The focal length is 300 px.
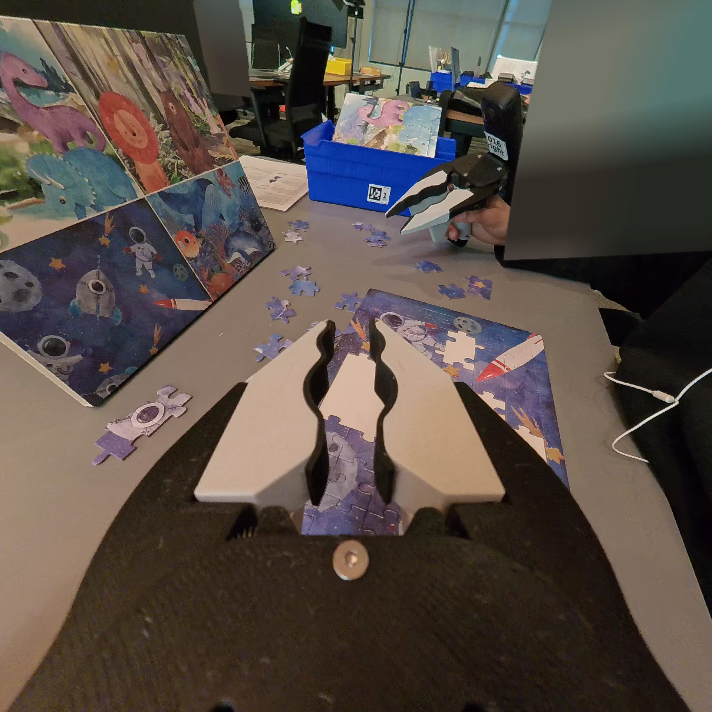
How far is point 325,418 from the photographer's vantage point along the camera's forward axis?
24.7 cm

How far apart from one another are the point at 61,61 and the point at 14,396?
248 mm

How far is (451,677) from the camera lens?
0.127 feet

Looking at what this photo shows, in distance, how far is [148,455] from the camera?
211mm

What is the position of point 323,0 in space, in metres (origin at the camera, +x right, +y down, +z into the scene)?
(-0.419, -4.635, 3.900)

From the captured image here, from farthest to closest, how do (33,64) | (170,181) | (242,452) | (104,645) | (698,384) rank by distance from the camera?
(170,181) → (698,384) → (33,64) → (242,452) → (104,645)

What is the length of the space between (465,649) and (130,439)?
25.1 centimetres

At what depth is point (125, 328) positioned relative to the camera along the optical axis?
0.248 metres

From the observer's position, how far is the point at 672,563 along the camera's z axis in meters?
0.198

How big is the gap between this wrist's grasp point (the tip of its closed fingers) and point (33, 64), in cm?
28.6

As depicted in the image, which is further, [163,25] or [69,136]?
[163,25]

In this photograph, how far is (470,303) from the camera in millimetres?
391

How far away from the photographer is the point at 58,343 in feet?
0.684

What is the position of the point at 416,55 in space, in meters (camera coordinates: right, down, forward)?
(0.969, -4.833, 4.804)

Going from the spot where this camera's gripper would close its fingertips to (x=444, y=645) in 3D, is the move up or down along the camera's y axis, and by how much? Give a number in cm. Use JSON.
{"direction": "down", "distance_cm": 5.5}

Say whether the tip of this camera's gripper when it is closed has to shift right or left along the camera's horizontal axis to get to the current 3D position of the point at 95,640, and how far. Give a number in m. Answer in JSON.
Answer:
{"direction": "left", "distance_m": 0.039}

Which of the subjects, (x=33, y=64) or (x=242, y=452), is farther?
(x=33, y=64)

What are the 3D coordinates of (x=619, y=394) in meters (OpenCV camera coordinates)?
(0.261, 0.038, 0.296)

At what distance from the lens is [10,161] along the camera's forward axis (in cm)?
19.0

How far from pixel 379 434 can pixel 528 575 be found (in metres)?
0.042

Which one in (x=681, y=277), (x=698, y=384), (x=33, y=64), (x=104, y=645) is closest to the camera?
(x=104, y=645)

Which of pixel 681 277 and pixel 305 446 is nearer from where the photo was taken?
pixel 305 446

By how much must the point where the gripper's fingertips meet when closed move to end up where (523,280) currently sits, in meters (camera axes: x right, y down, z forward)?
(0.253, -0.100, 0.297)

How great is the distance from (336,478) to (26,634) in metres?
0.168

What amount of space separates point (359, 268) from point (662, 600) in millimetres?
407

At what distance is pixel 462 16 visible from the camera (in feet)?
14.518
